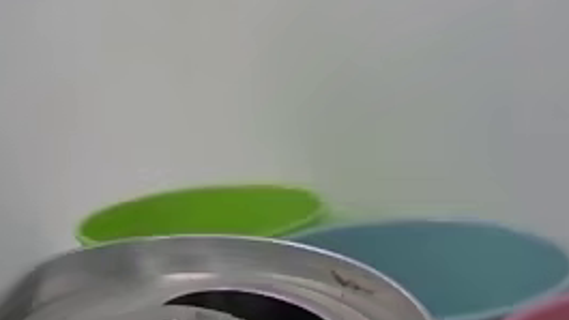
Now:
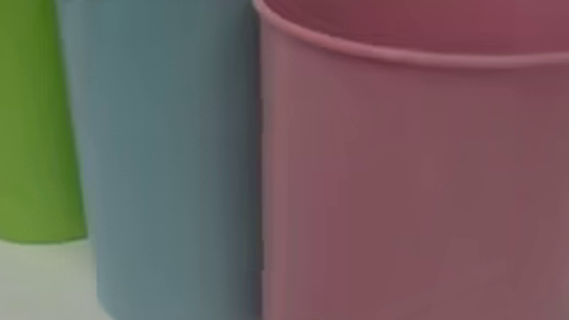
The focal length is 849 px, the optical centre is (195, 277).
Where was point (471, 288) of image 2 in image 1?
out of view
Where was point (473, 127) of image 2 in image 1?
out of view
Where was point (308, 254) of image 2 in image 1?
out of view
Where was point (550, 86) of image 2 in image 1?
out of view
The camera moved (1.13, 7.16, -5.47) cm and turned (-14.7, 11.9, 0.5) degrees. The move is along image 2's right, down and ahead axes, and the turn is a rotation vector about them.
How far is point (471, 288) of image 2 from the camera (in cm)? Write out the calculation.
Same point in image 1: out of view, so can't triangulate
Depth ≈ 34.1 cm
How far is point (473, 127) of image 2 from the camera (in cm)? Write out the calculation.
Same point in image 1: out of view, so can't triangulate
Depth ≈ 29.9 cm
